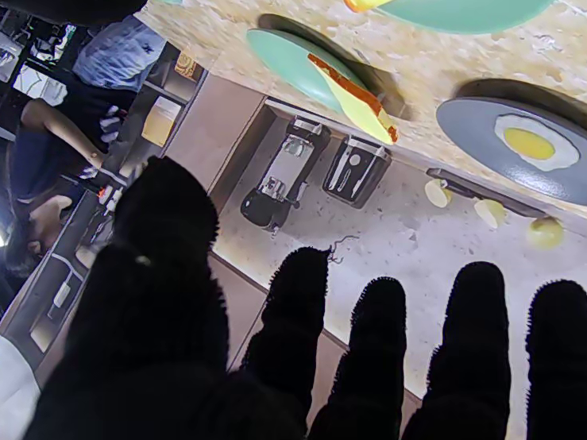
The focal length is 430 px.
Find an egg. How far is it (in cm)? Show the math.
Position in the image: (534, 141)
Edge pixels: (497, 120), (571, 165)
Size in the image = sqrt((571 - 497)**2 + (165 - 120)**2) = 87 px
Actual size ~ 7.7 cm
Distance = focal length * actual size / size in the image = 430 * 7.7 / 87 = 38.1 cm
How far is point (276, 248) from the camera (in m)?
0.761
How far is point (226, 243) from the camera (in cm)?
80.0
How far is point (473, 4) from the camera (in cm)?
23.1
